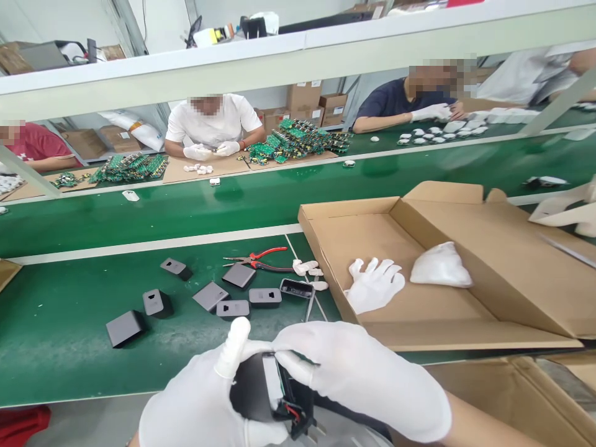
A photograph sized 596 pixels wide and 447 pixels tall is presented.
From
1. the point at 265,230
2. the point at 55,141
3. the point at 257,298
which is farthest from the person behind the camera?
the point at 55,141

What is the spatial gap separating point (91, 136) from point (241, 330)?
3382 millimetres

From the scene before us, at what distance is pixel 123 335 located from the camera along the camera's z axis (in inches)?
10.56

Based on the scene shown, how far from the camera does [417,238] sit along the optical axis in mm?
587

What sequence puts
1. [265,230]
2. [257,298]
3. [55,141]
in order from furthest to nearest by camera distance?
[55,141]
[265,230]
[257,298]

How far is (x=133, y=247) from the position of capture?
449 millimetres

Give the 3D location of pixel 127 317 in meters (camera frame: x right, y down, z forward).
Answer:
(-0.313, 0.238, 0.290)

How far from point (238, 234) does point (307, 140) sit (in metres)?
0.629

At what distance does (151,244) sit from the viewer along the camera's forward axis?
1.535 ft

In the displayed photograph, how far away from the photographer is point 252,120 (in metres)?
0.994

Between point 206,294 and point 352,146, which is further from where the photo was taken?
point 352,146

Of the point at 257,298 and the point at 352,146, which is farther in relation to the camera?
the point at 352,146

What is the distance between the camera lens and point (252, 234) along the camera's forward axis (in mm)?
554

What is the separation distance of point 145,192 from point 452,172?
2088mm

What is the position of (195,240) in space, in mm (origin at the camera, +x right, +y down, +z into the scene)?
(-290, 66, 509)

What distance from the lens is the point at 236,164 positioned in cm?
86.1

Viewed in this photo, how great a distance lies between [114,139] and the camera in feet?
6.794

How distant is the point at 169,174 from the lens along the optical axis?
759 mm

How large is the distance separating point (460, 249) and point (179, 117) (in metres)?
1.213

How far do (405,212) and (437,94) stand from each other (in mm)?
1057

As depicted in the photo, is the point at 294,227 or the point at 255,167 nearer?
the point at 294,227

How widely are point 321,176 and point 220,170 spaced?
554 mm

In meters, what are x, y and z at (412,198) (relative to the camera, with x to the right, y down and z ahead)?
(0.266, -0.083, 0.612)
